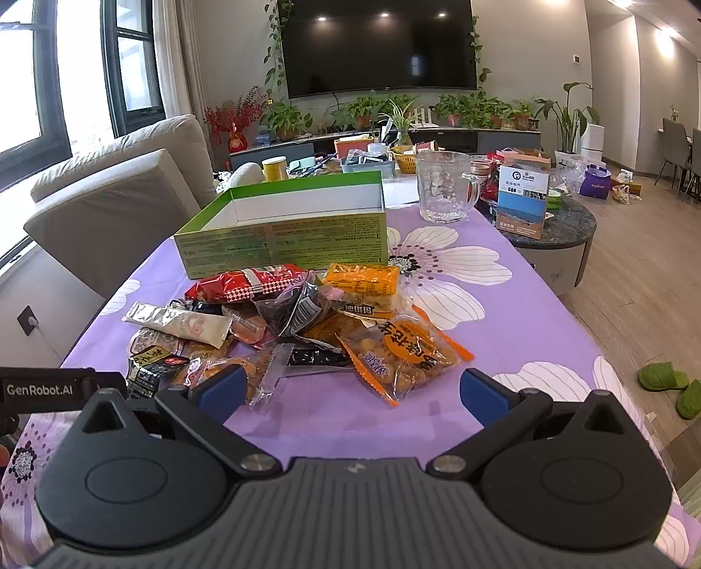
As seen in the photo, which lies farther from the camera: the surface at x=491, y=343 or the surface at x=349, y=78? surface at x=349, y=78
closer one? the surface at x=176, y=182 / the surface at x=512, y=438 surface at x=512, y=438
Please tell me the depth of the surface at x=213, y=121 as seen from the camera. Give it in metres. Number only. 2.216
